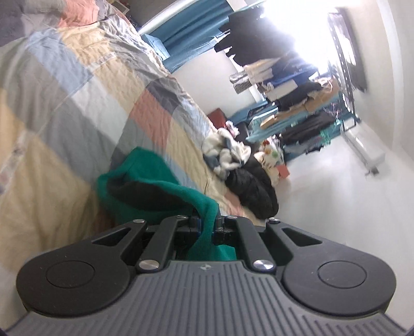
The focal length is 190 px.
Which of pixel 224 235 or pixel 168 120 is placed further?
pixel 168 120

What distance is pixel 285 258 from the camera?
66 millimetres

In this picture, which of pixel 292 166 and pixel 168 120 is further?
pixel 292 166

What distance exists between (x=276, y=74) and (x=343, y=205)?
1677 mm

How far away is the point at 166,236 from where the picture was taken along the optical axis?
8.1 cm

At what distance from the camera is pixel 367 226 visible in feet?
4.83

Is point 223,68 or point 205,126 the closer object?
point 205,126

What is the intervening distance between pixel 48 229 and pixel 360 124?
332.1 centimetres

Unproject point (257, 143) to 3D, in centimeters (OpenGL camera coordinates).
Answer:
(61.1, 24.4, -231.4)

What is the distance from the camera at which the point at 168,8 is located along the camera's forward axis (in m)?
1.23

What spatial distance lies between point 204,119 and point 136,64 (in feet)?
1.95

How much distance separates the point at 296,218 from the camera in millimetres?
2131

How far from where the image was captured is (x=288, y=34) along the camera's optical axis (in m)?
1.37

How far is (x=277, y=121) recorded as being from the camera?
1968mm

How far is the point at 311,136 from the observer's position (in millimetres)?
2071

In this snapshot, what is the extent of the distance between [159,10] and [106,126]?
1397 mm

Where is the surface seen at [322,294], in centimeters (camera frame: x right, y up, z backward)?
(3.4, -3.9, -4.0)
